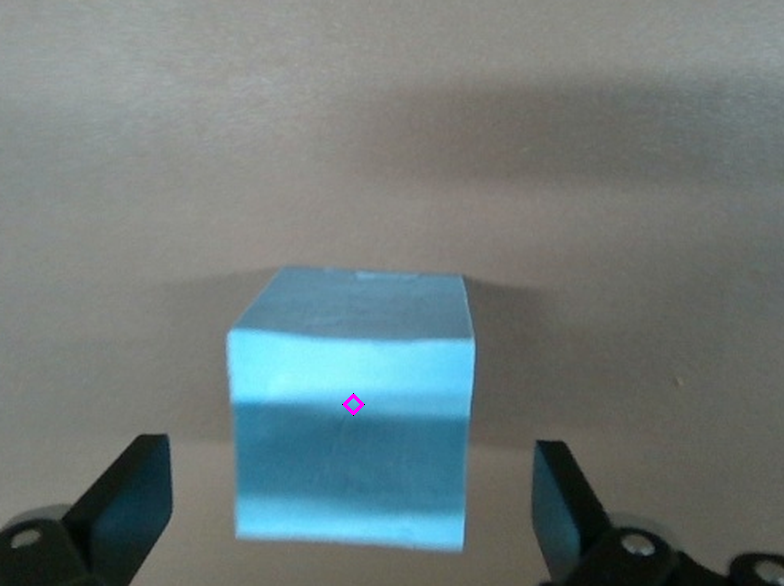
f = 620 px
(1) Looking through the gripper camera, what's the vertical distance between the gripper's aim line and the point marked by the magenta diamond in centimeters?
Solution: Seen from the wrist camera, the point marked by the magenta diamond sits off the gripper axis vertically, at 2.6cm up.
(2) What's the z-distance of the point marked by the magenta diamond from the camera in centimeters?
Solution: The estimated depth of the point marked by the magenta diamond from the camera is 14.6cm.
